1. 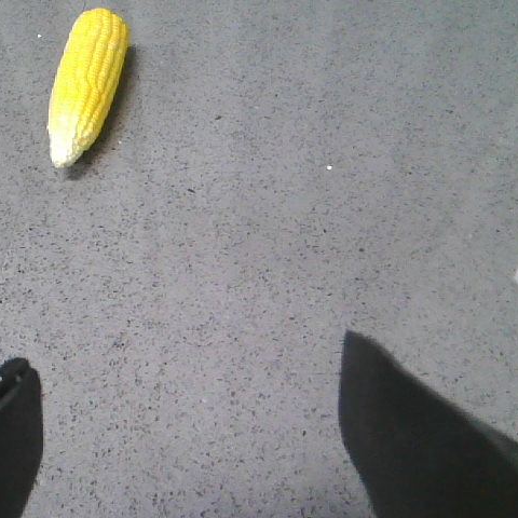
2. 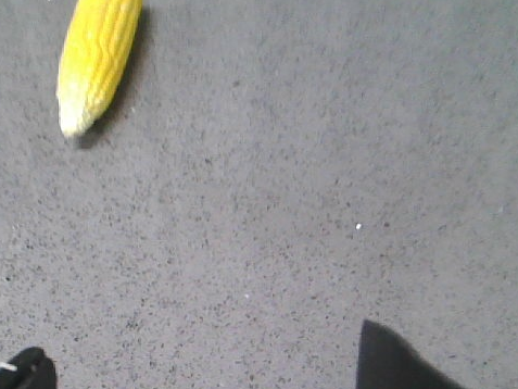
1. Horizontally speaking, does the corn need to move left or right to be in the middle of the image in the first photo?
right
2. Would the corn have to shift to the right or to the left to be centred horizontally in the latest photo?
right
